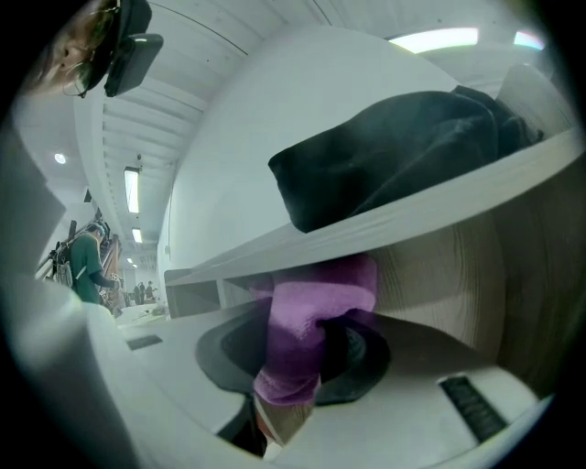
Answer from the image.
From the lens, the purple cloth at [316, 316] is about 6.7 cm away.
